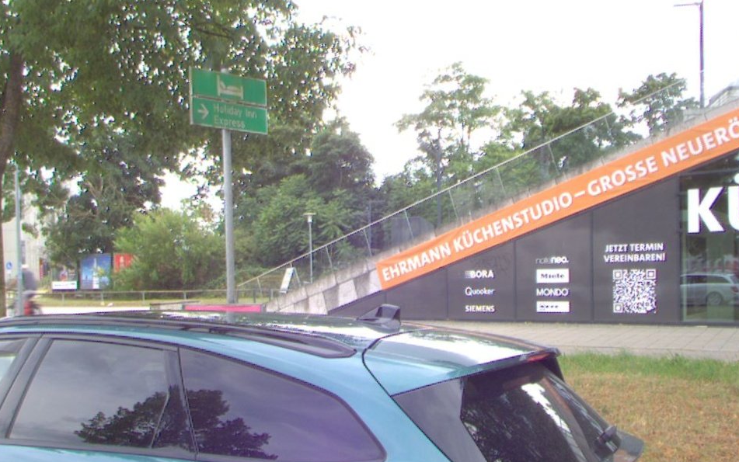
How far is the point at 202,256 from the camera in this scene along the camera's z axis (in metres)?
54.1

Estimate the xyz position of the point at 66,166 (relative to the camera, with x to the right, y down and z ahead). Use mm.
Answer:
(-3516, -715, 8831)

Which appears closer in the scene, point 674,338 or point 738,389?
point 738,389

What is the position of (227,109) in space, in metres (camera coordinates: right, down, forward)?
(-1.09, -0.88, 5.85)

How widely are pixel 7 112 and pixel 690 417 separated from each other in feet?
26.0

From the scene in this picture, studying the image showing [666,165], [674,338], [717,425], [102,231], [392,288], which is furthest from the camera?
[102,231]

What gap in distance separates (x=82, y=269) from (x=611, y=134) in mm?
41244

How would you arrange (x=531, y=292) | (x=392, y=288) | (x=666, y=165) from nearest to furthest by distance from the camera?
1. (x=666, y=165)
2. (x=531, y=292)
3. (x=392, y=288)

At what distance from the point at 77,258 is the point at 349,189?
21775 mm

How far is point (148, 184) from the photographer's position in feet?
197

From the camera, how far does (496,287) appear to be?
65.7ft

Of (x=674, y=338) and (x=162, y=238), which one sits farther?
(x=162, y=238)

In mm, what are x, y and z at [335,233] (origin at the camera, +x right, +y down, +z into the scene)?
(-2299, 174, 50583)

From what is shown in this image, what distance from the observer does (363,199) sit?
53926 mm

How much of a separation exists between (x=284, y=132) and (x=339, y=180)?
51.1 m

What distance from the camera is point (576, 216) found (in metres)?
18.9

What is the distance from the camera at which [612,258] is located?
1840cm

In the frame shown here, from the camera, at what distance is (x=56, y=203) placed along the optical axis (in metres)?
61.9

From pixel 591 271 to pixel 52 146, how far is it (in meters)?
13.2

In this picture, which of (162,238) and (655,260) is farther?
(162,238)

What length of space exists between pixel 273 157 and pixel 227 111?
130 inches

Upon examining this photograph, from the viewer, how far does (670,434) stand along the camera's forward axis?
6689 mm

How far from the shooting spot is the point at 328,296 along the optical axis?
75.9 ft
